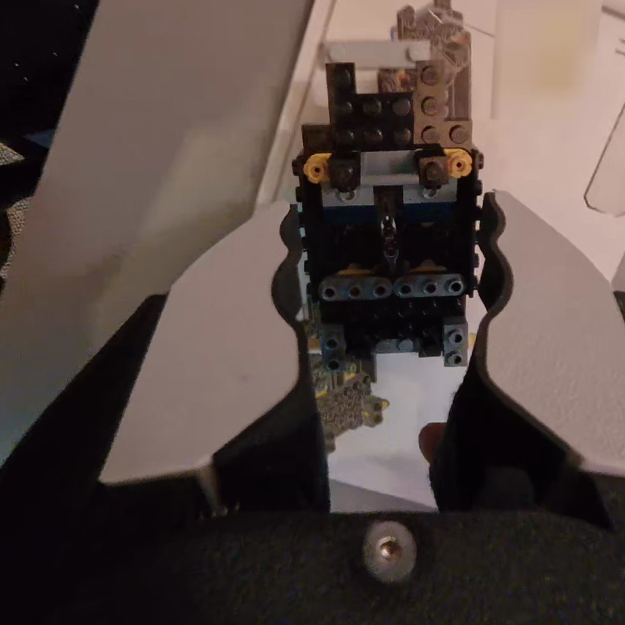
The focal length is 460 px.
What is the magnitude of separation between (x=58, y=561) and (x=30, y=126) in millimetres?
265

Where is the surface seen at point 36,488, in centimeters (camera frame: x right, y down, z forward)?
(-3.4, 2.1, 7.2)

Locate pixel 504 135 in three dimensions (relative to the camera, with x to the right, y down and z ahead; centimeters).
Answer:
(6.4, -5.9, 13.5)

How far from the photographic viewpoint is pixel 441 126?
12.1 cm

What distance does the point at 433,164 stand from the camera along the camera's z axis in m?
0.11

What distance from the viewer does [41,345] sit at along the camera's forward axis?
0.19 m

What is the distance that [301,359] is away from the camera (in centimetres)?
8.1

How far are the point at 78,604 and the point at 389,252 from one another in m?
0.11

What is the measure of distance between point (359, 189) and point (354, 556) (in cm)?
9.8

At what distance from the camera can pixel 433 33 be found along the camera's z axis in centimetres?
12.6

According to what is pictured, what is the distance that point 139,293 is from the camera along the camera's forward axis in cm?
17.6

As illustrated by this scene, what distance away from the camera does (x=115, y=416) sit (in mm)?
79

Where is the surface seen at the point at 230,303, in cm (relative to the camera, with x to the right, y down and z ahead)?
(-1.4, -0.3, 9.4)

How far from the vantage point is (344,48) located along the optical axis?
13.0cm

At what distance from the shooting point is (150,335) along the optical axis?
9.1 centimetres
